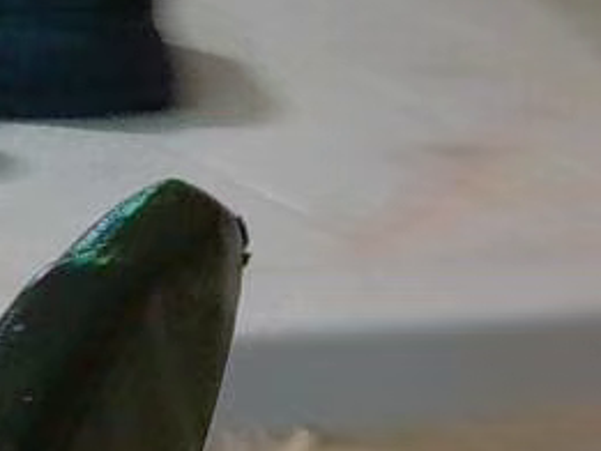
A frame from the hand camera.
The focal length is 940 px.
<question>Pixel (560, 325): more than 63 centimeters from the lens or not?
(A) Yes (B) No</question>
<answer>B</answer>
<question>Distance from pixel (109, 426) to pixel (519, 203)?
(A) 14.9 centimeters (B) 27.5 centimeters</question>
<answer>B</answer>
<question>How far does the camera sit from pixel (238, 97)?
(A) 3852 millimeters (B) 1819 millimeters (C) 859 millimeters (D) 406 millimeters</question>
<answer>D</answer>
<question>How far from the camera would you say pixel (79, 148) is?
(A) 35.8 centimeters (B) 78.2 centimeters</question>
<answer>A</answer>
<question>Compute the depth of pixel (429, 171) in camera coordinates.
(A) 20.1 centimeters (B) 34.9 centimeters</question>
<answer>B</answer>
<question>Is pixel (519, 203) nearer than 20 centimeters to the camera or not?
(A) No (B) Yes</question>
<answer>A</answer>
